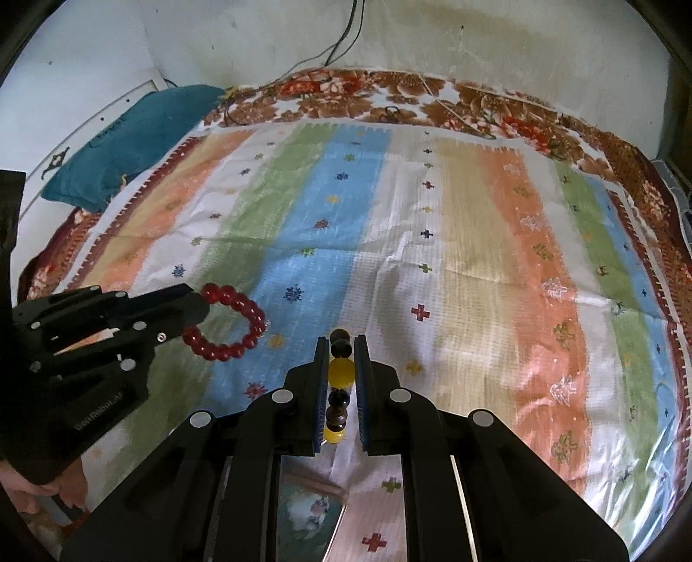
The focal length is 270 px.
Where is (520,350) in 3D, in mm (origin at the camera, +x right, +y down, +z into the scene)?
(188, 73, 235)

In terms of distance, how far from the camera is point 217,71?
2.311ft

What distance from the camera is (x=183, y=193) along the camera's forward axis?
0.447 meters

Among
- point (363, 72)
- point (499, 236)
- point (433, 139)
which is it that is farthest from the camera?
point (363, 72)

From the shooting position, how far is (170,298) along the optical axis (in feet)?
0.412

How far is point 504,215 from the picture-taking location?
356mm

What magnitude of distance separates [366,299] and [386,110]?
556mm

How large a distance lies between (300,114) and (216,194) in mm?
362

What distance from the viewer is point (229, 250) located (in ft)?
1.139

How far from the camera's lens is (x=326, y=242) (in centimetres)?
34.0

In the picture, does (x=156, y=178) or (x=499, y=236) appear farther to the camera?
(x=156, y=178)

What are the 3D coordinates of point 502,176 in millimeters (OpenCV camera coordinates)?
(304, -207, 420)

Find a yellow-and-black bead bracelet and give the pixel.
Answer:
(342,374)

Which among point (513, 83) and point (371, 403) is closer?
point (371, 403)

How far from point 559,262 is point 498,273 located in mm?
132

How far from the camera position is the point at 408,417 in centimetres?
6.7

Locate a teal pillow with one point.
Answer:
[130,134]

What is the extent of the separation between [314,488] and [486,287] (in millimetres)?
276

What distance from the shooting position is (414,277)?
0.962 ft
